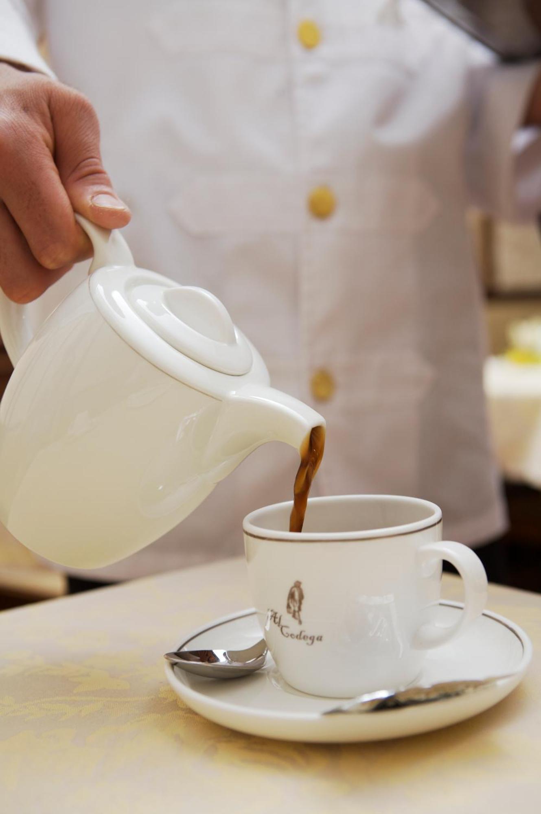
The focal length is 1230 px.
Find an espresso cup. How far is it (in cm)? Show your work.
Pixel: (355, 589)
Opposite edges: (252, 594), (485, 584)
Apparent size = √((485 − 252)² + (594 − 584)²) = 233 px
Actual size ≈ 9.7 cm
Distance from the camera = focal length × actual size ÷ apparent size = 1230 × 9.7 ÷ 233 = 51.2 cm
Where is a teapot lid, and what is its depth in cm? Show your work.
Pixel: (177, 327)
Opposite edges: (92, 273), (265, 379)
Apparent size = √((265 − 92)² + (379 − 273)²) = 203 px
Actual size ≈ 8.8 cm
Distance from the camera = focal length × actual size ÷ apparent size = 1230 × 8.8 ÷ 203 = 53.3 cm
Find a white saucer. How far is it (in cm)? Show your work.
Pixel: (305, 712)
Opposite edges: (182, 696), (524, 670)
Apparent size = √((524 − 182)² + (696 − 670)²) = 343 px
Actual size ≈ 14.3 cm
Distance from the camera = focal length × actual size ÷ apparent size = 1230 × 14.3 ÷ 343 = 51.3 cm
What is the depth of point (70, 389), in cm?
53.3
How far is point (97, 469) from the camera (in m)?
0.534
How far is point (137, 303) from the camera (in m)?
0.538
